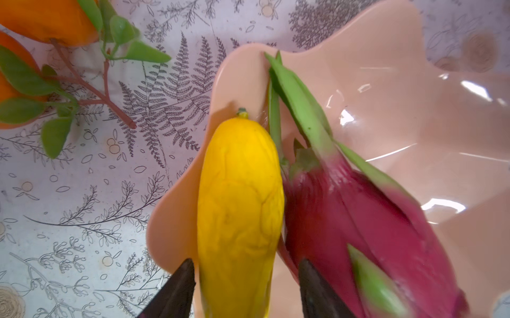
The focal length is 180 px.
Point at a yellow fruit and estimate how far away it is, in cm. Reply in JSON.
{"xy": [239, 214], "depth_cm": 7.9}
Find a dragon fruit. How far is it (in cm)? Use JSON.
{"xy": [358, 226], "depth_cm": 9.0}
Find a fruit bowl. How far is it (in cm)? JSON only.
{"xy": [422, 118], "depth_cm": 12.6}
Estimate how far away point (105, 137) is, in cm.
15.2
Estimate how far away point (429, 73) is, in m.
0.11
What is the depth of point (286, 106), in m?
0.11
